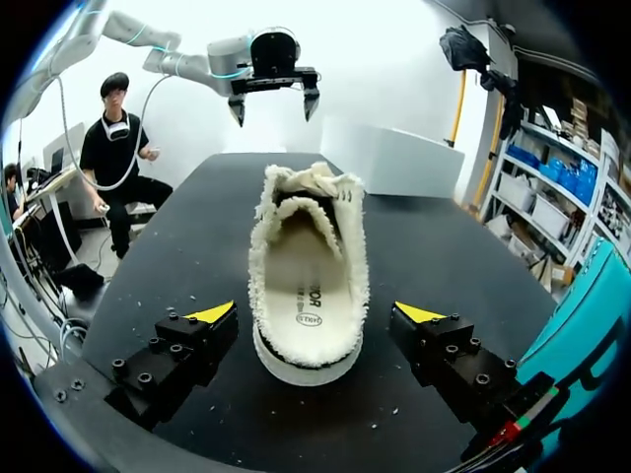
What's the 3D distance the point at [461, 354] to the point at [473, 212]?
Around 215.7cm
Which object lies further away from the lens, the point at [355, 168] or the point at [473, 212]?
The point at [473, 212]
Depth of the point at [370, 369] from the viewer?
Around 12.5cm
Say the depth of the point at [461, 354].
Around 5.3cm
